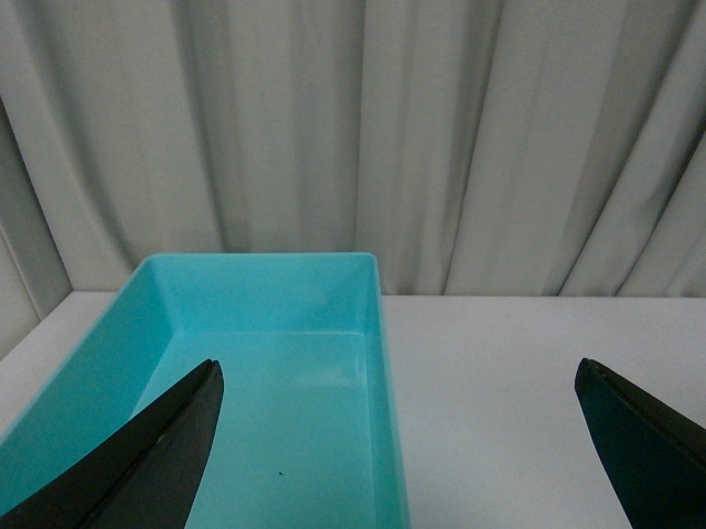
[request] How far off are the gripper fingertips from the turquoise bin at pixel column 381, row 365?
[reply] Measured from the fingertips, the turquoise bin at pixel column 381, row 365 is 24.7 centimeters away.
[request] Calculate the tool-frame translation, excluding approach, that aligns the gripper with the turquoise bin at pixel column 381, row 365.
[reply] The sideways and vertical offset from the gripper's axis to the turquoise bin at pixel column 381, row 365 is 1.4 centimeters right and 16.5 centimeters down.
